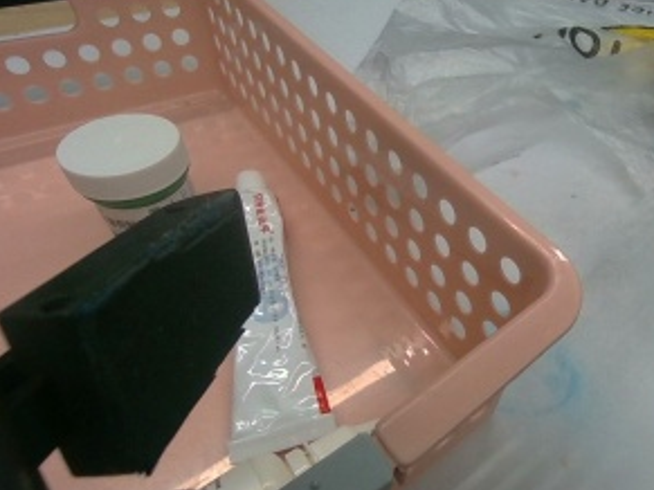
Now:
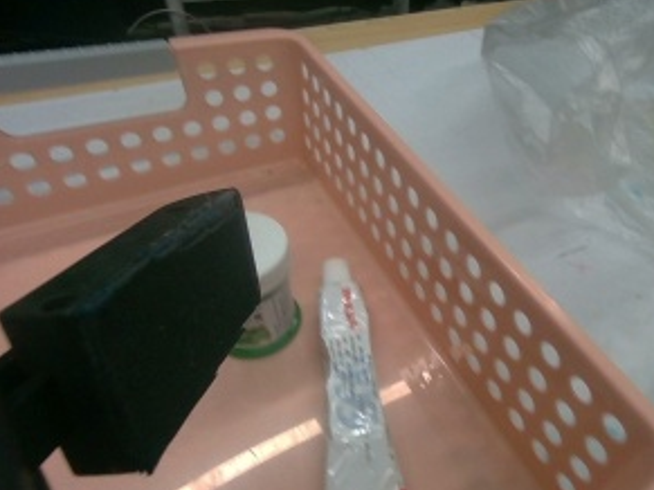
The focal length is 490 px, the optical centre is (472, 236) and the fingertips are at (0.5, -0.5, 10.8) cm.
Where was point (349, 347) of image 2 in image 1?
[260, 248]
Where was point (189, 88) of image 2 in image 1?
[77, 6]
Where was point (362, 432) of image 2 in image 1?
[273, 325]
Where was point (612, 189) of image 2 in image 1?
[546, 103]
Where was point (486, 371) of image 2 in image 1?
[403, 257]
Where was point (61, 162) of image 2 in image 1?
out of view
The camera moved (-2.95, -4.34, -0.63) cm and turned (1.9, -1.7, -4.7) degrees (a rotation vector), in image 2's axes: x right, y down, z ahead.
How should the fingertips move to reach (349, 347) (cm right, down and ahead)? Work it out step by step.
Same point in image 1: (260, 248)
Lens distortion: small
Corrected for the turn = (260, 248) rotated by (-1.9, 1.7, 4.7) degrees = (276, 247)
Shift in y = 247 - 347 = -100 px
Pixels from centre = 247 - 236 = 11 px
Depth = (focal length × move down - pixels from centre × move ahead) / shift = (490 × (-4.34) - 11 × (-0.63)) / (-100) = (-2126.6 - (-6.93)) / (-100) = -2119.67 / (-100) = 21.2 cm
Right of the camera = (x - centre x) × depth / focal length = (349 - 472) × 21.2 / 490 = -5.3 cm
Down from the camera = (y - centre y) × depth / focal length = (347 - 236) × 21.2 / 490 = 4.8 cm
From the fingertips = (right, down, depth) - fingertips = (-5.3, 4.8, 21.2) - (0.5, -0.5, 10.8) = (-5.8, 5.3, 10.4) cm
If I closed now, would that point be between the fingertips? no
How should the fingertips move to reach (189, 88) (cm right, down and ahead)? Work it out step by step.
Same point in image 1: (77, 6)
Lens distortion: small
Corrected for the turn = (77, 6) rotated by (-1.9, 1.7, 4.7) degrees = (125, 1)
Shift in y = 1 - 88 = -87 px
Pixels from centre = 1 - 236 = -235 px
Depth = (focal length × move down - pixels from centre × move ahead) / shift = (490 × (-4.34) - (-235) × (-0.63)) / (-87) = (-2126.6 - 148.05) / (-87) = -2274.65 / (-87) = 26.1 cm
Right of the camera ≈ -15.2 cm
Down from the camera ≈ -8.0 cm
From the fingertips = (right, down, depth) - fingertips = (-15.2, -8.0, 26.1) - (0.5, -0.5, 10.8) = (-15.7, -7.5, 15.3) cm
If I closed now, would that point be between the fingertips? no
